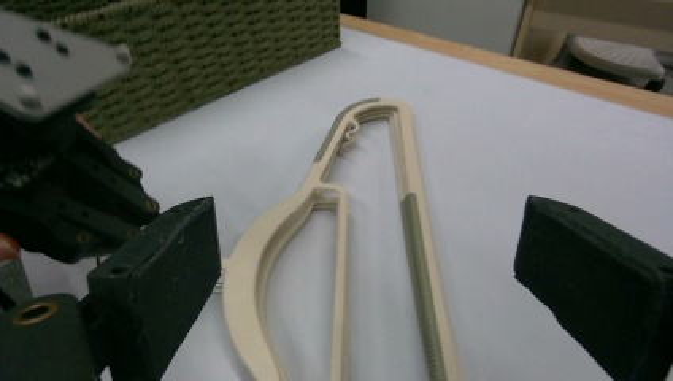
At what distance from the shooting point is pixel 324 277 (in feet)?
0.752

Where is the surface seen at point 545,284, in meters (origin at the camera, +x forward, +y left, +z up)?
(0.088, -0.054, -0.024)

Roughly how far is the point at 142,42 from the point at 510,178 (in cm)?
36.4

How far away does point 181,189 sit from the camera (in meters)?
0.302

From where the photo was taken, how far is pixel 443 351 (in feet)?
0.610

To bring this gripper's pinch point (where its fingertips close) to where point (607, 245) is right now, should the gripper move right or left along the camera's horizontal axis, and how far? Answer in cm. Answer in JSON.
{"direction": "right", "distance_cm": 4.7}

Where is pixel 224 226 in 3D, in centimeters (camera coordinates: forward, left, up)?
(26.8, 8.6, -2.8)

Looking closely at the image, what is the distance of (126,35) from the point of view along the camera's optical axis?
32.5 cm

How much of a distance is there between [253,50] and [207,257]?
0.386m

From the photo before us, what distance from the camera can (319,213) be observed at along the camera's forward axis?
270mm

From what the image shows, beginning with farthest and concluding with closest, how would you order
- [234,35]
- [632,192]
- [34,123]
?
[234,35]
[632,192]
[34,123]

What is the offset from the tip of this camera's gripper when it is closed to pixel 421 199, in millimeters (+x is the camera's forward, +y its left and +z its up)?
(154, -57, 0)

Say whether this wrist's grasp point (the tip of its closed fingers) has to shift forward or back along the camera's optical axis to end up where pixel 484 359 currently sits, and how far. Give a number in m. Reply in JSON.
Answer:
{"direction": "forward", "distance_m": 0.072}

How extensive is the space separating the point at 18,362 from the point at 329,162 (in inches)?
10.47

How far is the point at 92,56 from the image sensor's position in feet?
0.537

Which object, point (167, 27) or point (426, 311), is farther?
point (167, 27)

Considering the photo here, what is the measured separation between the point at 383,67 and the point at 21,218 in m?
0.401

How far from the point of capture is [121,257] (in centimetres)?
6.6

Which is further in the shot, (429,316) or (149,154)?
(149,154)

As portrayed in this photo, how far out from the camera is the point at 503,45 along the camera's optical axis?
1.369 m

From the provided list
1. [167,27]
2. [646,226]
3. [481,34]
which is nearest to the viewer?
[646,226]

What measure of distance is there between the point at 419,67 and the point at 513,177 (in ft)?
0.721

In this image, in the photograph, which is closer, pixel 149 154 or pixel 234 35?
pixel 149 154

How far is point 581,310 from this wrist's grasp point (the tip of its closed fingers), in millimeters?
62

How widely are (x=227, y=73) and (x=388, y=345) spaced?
0.351 metres

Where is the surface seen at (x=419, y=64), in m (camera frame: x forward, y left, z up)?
(0.451, -0.110, 0.165)

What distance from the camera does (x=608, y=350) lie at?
71mm
